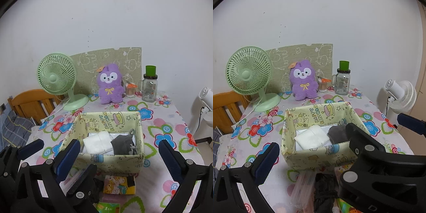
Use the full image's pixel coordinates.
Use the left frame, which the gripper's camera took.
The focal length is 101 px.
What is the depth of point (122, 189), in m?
0.18
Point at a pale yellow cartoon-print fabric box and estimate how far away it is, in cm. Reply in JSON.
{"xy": [110, 161], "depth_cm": 18.6}
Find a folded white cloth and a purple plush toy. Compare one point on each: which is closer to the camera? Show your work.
Folded white cloth: pixel (97, 143), depth ~ 28.9 cm
Purple plush toy: pixel (110, 87), depth ~ 49.8 cm
Compare the depths: 28.9 < 49.8
Closer to the camera: folded white cloth
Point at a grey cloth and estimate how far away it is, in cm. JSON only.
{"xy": [122, 145], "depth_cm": 25.5}
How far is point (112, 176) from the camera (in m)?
0.21
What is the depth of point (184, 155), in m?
0.25
